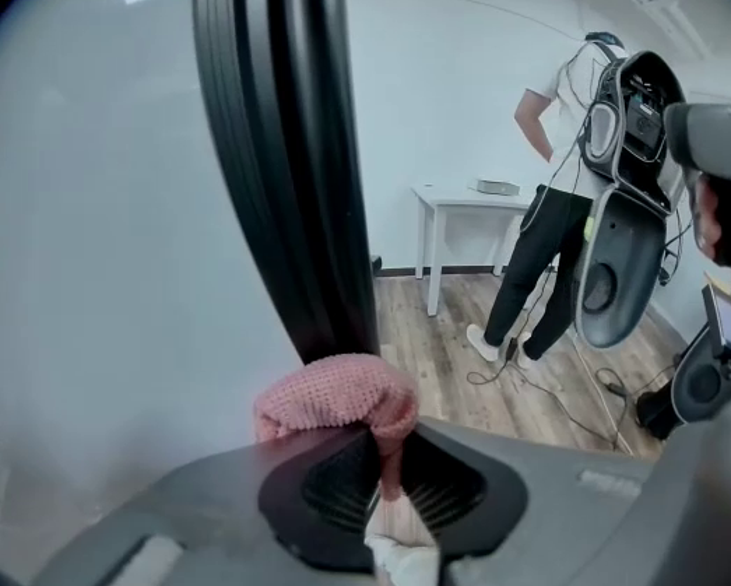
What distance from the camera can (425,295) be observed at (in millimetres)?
1492

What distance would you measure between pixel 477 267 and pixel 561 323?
0.977 metres

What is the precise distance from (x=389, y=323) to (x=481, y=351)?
1.860 ft

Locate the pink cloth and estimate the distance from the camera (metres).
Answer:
[337, 395], 0.088 metres

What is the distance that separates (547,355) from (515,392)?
0.381 metres

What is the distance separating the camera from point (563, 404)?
0.720m

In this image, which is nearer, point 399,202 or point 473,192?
point 473,192

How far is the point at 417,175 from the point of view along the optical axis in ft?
4.681

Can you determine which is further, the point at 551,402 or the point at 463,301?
the point at 463,301

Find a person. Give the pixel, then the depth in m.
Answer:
(548, 248), 0.664 m

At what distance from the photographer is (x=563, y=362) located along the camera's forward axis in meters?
0.909

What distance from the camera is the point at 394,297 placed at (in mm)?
1499

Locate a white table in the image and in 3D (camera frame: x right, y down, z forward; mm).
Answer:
(466,203), at (538, -494, 1033)

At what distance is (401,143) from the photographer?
1.320 m

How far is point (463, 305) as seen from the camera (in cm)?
138.0

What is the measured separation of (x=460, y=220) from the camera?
1.505 m

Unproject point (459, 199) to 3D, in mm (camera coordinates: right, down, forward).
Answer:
(506, -522, 1051)

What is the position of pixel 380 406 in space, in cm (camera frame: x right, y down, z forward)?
(0.7, 5.1, 8.8)

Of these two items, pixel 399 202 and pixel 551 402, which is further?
pixel 399 202

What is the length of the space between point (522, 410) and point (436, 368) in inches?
18.64
